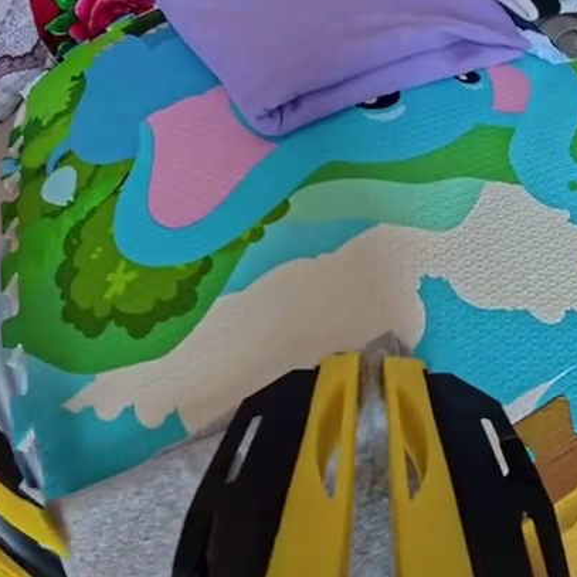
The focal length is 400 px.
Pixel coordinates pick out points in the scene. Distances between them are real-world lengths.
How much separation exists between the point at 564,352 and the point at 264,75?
1.183 ft

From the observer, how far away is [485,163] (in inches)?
13.34

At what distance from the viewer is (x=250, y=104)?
1.211 ft

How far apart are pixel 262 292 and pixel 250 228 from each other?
0.065 m

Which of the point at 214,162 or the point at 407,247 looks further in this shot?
the point at 214,162

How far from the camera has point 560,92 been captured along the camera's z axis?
377 mm

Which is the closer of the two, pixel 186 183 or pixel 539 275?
pixel 539 275

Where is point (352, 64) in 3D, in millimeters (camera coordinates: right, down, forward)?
(53, -220, 360)

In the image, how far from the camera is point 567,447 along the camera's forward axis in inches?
8.21

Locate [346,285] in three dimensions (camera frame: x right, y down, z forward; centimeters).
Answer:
(4.4, -0.3, 30.1)

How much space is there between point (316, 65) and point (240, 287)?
0.222m

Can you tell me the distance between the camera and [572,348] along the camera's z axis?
0.242 meters

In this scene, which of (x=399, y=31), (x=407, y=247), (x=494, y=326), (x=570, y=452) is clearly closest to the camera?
(x=570, y=452)

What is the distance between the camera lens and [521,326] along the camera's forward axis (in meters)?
0.259

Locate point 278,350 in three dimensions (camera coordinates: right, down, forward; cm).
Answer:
(-0.8, 4.4, 28.5)

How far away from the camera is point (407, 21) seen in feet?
1.209

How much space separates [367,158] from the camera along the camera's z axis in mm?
362

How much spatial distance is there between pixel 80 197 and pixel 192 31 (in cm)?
25.7

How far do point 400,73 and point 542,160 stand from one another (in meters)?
0.171

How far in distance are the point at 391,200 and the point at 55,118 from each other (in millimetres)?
498

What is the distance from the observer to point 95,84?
529 millimetres

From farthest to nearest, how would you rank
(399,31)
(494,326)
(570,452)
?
(399,31) → (494,326) → (570,452)

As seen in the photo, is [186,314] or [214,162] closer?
[186,314]
